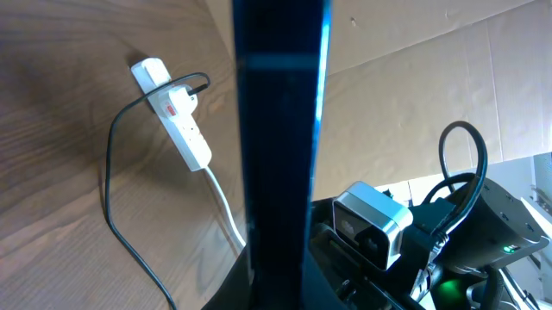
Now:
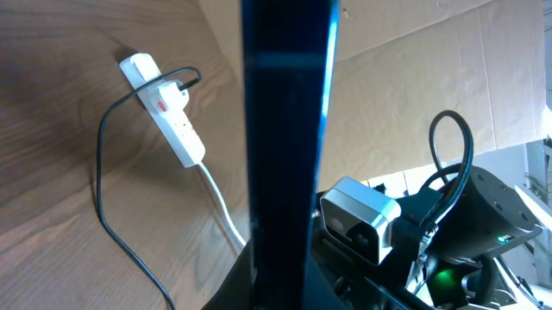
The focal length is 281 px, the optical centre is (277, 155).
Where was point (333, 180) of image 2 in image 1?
[337, 187]
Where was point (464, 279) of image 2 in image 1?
[469, 289]
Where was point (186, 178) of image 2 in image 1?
[192, 182]
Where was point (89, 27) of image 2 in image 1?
[103, 32]
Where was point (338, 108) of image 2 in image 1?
[344, 115]
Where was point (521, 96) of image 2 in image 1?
[529, 109]
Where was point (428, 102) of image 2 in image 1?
[434, 112]
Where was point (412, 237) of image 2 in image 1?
[423, 246]
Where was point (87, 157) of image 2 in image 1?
[96, 159]
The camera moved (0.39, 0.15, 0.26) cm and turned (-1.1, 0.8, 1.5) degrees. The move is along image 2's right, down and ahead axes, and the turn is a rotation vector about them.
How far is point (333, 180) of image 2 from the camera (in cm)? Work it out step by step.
Same point in image 1: (337, 187)
Lens distortion: small
Corrected for the turn = (337, 187) rotated by (1.1, -0.8, -1.5) degrees = (334, 180)
Parallax in x = 334 - 333 = 1 px, too small to triangulate
Depth: about 98.4 cm
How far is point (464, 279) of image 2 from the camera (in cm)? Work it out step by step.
Same point in image 1: (469, 289)
Lens distortion: small
Corrected for the turn = (469, 289) rotated by (1.1, -0.8, -1.5) degrees = (465, 276)
Parallax in y = 276 - 279 = -3 px, too small to triangulate
Depth: about 24.5 cm
